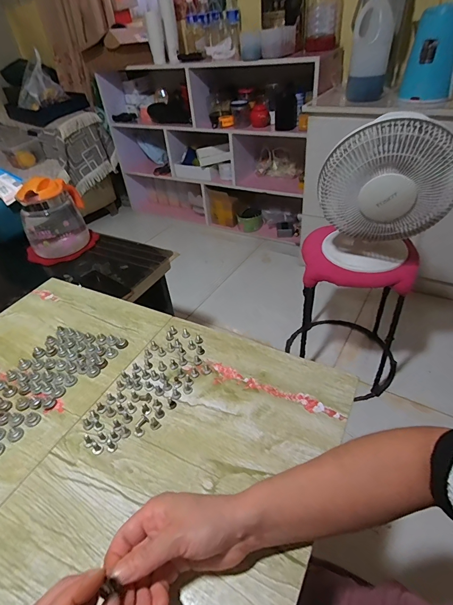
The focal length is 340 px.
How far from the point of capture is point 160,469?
37.4cm

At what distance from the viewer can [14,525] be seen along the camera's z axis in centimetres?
34.2

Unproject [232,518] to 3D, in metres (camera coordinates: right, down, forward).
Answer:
(0.005, 0.178, 0.278)

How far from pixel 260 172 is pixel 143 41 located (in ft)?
2.407

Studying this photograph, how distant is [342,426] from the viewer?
395mm

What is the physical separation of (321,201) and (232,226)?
1.098 meters

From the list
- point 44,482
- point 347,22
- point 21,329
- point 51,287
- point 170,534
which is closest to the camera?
point 170,534

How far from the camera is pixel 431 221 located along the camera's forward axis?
0.709 m

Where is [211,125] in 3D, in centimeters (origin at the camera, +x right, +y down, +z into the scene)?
(-6.8, -79.4, 152.3)

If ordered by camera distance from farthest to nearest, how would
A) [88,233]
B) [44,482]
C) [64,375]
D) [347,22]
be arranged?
[347,22], [88,233], [64,375], [44,482]

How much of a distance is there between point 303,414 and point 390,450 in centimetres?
10.8

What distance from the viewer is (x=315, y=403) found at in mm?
425

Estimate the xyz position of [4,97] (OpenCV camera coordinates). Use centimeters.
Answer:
(-129.4, -119.2, 197.2)

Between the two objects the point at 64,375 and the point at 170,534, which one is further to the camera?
the point at 64,375

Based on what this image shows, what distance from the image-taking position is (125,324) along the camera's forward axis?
555 mm

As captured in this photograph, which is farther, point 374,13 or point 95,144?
point 95,144

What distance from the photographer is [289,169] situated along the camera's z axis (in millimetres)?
1631

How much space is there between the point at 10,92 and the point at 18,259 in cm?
165.3

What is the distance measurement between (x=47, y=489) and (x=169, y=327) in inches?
10.02

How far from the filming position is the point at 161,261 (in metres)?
0.885

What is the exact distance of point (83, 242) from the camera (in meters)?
0.962

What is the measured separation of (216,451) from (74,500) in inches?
6.12

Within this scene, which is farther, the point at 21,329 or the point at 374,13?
the point at 374,13
